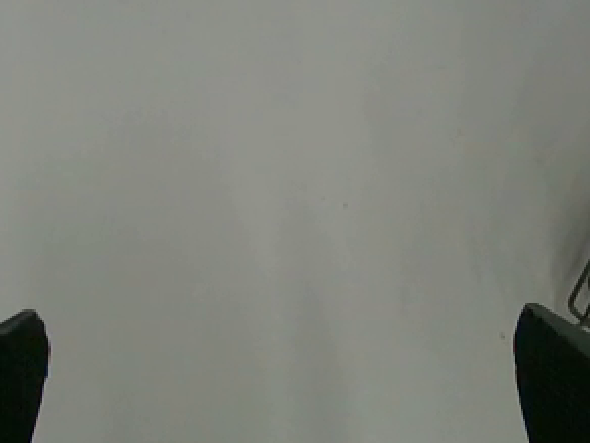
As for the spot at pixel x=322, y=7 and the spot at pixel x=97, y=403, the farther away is the spot at pixel x=322, y=7.
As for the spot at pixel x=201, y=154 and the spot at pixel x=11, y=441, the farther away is the spot at pixel x=201, y=154.
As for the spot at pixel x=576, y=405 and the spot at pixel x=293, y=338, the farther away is the spot at pixel x=293, y=338.
